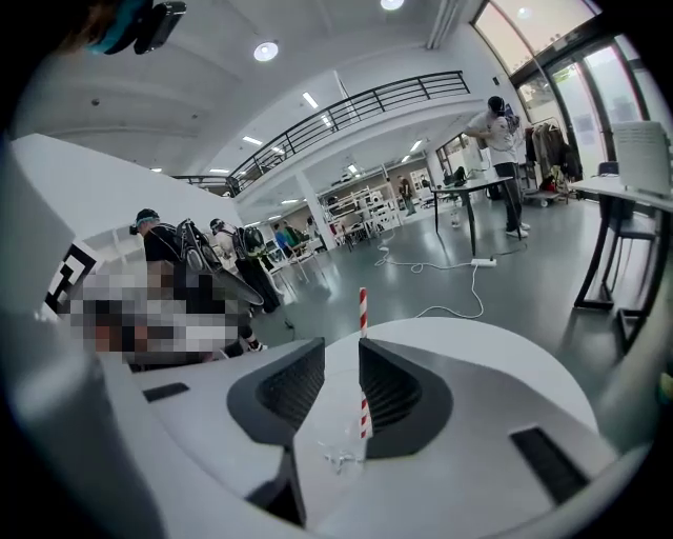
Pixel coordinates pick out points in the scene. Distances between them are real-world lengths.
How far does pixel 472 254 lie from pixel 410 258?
0.799 metres

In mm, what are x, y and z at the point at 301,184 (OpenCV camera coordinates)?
(-1048, -2207, 3991)

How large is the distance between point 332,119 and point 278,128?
389.8cm

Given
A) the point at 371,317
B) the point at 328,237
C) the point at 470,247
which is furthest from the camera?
the point at 328,237

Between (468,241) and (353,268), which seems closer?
(468,241)

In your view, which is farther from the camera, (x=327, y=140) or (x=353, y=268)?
(x=327, y=140)

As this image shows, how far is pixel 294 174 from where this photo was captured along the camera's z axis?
153.86 inches

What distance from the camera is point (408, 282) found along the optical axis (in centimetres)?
159.2

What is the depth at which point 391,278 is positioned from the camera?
71.80 inches

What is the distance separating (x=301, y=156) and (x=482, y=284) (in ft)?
14.893

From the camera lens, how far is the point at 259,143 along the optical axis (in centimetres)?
577.1

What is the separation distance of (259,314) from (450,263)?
9.426 ft

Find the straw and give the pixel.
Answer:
(364, 312)

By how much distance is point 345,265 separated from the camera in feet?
9.591

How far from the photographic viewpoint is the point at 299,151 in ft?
11.729

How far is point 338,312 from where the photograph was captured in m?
1.669

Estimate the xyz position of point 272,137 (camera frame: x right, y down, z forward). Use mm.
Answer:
(-3061, -5877, 5783)

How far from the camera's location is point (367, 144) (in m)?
3.561
